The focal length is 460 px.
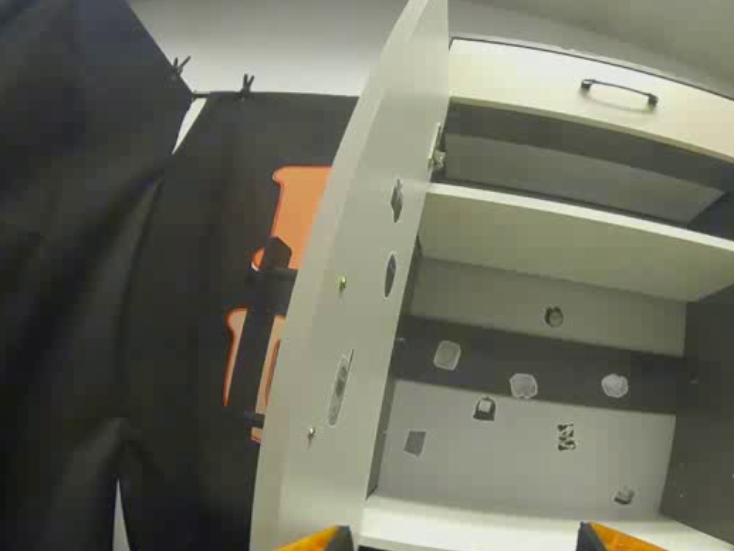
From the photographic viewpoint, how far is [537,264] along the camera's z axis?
0.691 meters

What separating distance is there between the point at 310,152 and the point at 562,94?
2.164ft

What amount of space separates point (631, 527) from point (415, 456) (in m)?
0.375

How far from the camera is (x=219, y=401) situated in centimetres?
94.7

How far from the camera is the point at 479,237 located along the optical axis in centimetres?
64.4

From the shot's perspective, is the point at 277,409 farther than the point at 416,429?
No

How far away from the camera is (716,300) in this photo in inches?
22.33

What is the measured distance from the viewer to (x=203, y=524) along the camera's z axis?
88.8 centimetres

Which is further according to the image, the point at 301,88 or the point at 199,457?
the point at 301,88

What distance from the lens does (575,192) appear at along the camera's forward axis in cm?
72.1

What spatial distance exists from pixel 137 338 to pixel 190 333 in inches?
5.18

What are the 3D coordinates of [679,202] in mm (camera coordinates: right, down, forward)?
(523, -157, 635)

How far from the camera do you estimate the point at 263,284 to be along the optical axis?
0.983 metres

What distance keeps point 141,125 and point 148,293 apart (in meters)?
0.445

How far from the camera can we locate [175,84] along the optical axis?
1.049m

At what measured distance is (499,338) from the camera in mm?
721

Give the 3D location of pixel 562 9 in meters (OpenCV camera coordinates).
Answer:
(0.723, -1.298, 1.468)

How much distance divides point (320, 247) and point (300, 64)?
4.614 ft

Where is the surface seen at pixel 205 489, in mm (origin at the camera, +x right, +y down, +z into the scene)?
(-408, 544, 913)

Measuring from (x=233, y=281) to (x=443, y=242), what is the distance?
52.2 cm

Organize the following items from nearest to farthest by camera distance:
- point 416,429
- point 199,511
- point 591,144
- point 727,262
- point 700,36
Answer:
point 727,262
point 591,144
point 416,429
point 199,511
point 700,36

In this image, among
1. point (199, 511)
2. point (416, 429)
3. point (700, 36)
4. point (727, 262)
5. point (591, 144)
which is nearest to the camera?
point (727, 262)
